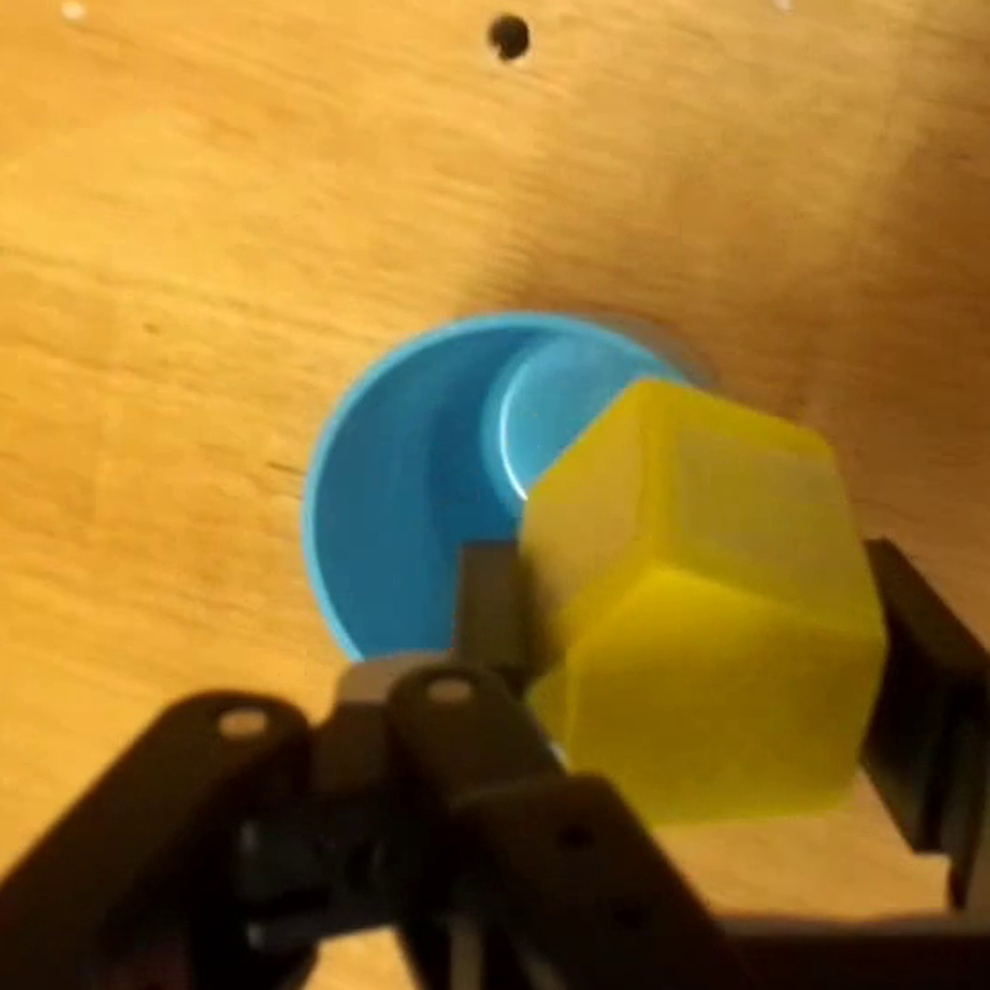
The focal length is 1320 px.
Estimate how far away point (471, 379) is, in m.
0.28
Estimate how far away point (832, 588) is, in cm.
14.4
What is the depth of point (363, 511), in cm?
24.8
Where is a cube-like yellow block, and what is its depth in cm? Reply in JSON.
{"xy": [704, 583], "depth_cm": 13.6}
